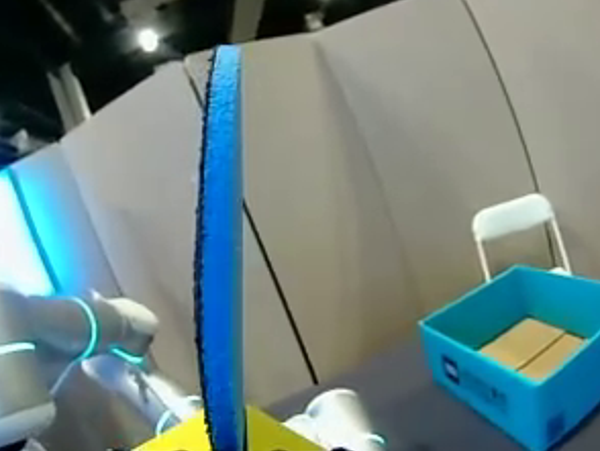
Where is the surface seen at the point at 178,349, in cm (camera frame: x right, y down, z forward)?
(-58.8, 61.3, 198.7)

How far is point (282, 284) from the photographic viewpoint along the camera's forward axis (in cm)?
179.6

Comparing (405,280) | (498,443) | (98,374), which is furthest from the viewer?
(405,280)

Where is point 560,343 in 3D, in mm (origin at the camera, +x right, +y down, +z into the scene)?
(560, 234, 766)

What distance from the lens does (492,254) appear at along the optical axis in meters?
2.05

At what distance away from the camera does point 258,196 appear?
177.1 cm

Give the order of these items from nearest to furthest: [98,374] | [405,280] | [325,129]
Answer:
[98,374], [325,129], [405,280]

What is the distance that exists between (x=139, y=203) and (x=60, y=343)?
57.38 inches

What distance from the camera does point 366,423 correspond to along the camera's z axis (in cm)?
57.6

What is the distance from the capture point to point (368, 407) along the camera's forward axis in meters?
0.87

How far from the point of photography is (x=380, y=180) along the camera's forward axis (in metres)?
2.12

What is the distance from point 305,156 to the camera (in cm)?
190.4

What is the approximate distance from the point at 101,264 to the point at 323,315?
1.11m

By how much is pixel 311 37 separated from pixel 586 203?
1656mm

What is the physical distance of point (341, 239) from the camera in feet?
6.45

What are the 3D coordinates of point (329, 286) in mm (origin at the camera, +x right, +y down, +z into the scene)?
(135, 272, 1913)

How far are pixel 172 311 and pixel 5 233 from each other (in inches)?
35.46

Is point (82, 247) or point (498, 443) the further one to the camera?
point (82, 247)

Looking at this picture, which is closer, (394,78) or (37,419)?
(37,419)

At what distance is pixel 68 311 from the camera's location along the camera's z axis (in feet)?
1.69

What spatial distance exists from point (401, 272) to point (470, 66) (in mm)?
1104

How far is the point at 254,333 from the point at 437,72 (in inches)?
59.83

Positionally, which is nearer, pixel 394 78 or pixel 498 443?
pixel 498 443
